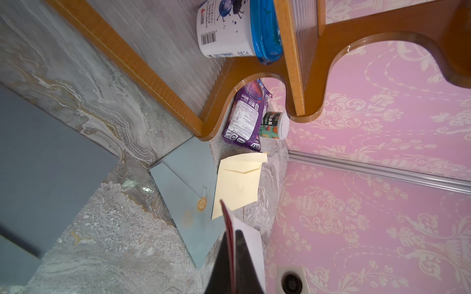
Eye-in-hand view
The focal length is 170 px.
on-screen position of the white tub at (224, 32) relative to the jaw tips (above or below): Above.
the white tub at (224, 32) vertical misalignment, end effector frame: Up: 4.3 in.
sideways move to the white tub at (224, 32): Left: 0.4 in.
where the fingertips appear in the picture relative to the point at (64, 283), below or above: Above.
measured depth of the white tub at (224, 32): 7.7 in.
